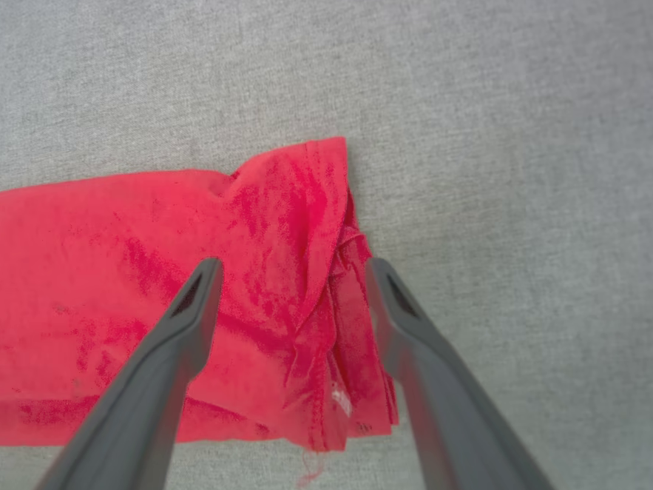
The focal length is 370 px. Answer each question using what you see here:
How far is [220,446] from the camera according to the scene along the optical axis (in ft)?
0.581

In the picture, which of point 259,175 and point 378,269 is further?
point 259,175

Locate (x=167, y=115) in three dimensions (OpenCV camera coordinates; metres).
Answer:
(-0.082, -0.067, 0.181)

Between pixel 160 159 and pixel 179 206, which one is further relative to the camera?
pixel 160 159

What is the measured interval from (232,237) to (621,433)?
0.179 meters

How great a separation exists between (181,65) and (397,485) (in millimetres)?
230

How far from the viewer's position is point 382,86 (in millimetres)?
170

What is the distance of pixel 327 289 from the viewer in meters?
0.156

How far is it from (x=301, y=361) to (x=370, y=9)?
165mm

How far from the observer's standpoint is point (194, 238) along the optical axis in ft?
0.500

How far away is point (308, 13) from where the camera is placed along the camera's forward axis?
17.8cm

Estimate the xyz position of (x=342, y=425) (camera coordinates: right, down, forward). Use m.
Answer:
(0.007, 0.079, 0.160)

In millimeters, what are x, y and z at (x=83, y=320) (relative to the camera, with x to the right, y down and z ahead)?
(-116, 36, 162)

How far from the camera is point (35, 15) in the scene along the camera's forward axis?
207 mm

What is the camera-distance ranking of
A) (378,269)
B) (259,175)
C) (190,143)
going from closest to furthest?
(378,269)
(259,175)
(190,143)

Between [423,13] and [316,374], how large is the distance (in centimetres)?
16.9

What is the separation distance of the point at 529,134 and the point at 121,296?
0.192m

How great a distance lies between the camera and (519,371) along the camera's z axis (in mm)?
159

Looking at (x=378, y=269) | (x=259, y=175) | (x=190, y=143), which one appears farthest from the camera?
(x=190, y=143)

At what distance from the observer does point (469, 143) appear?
0.164 meters

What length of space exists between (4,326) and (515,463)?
22.4 centimetres

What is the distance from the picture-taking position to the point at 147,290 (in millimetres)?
155

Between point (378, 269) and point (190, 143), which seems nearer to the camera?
point (378, 269)
